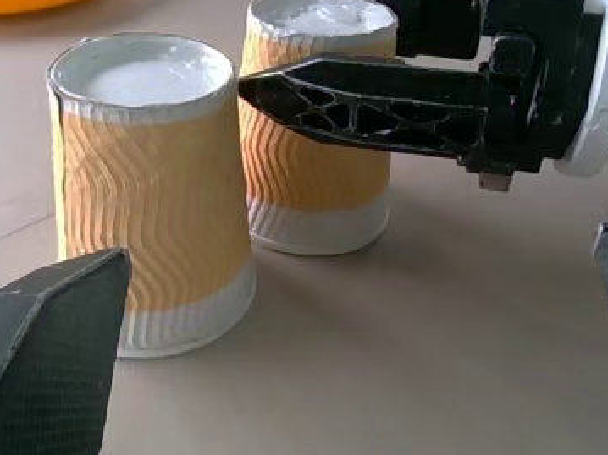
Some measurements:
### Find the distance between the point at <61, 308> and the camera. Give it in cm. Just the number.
7.7

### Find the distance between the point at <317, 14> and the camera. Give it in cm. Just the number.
23.6

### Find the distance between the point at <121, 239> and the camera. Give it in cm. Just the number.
20.4

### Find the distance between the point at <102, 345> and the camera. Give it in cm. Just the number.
8.9

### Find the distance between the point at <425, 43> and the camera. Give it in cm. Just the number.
26.7

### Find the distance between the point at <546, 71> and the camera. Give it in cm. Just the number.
19.2

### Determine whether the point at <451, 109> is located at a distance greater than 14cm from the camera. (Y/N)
Y

